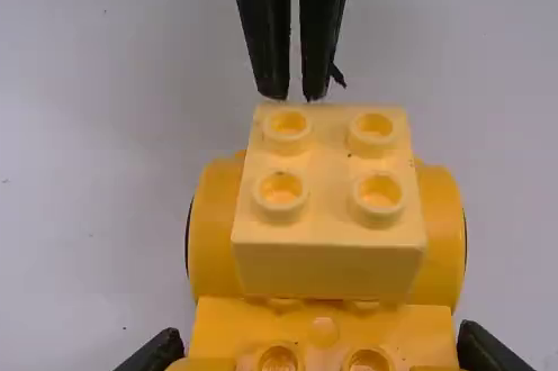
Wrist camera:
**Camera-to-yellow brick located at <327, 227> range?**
7.0 cm

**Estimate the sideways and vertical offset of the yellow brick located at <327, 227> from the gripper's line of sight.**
0.1 cm right, then 3.6 cm up

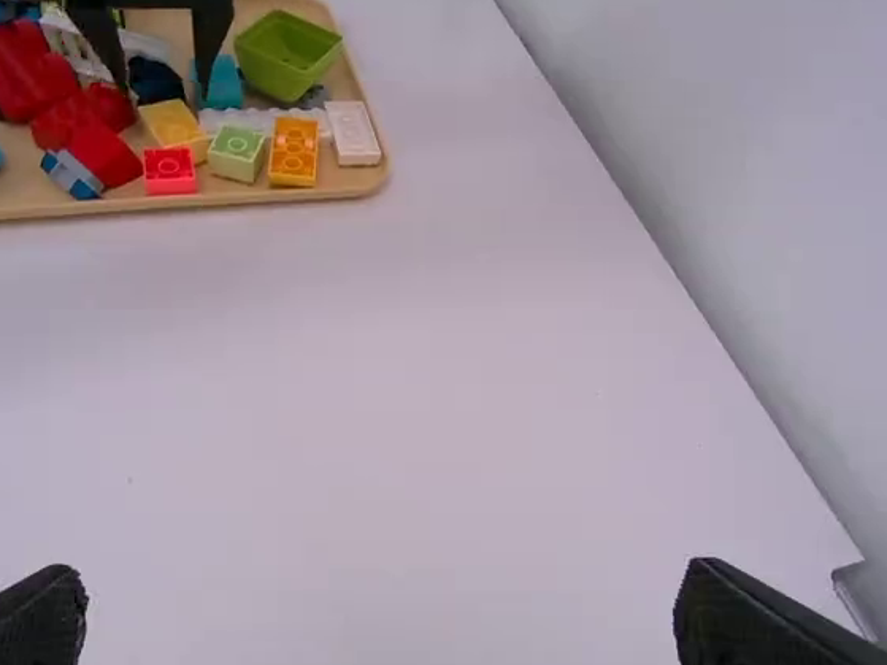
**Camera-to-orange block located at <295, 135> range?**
45.0 cm

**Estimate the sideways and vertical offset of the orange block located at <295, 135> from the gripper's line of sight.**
6.4 cm left, then 2.9 cm up

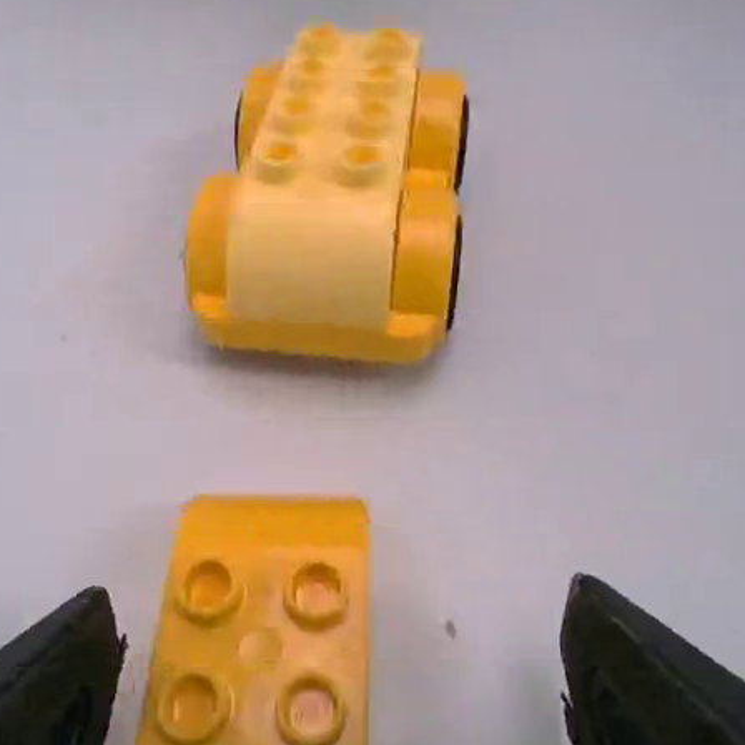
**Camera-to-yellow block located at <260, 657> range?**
9.1 cm

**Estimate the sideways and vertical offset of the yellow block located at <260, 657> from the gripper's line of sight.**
1.1 cm left, then 0.3 cm down

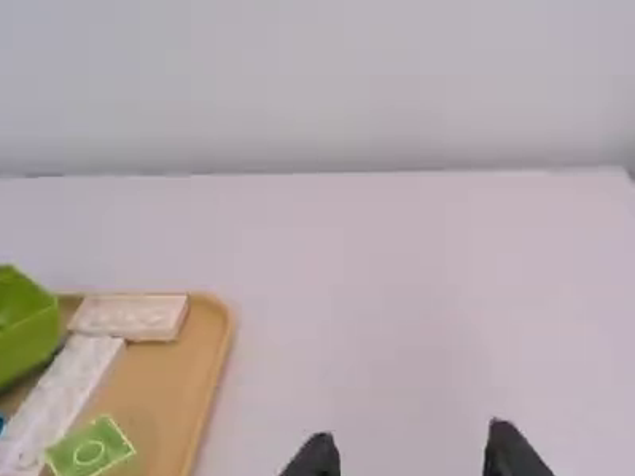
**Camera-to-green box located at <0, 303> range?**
36.0 cm

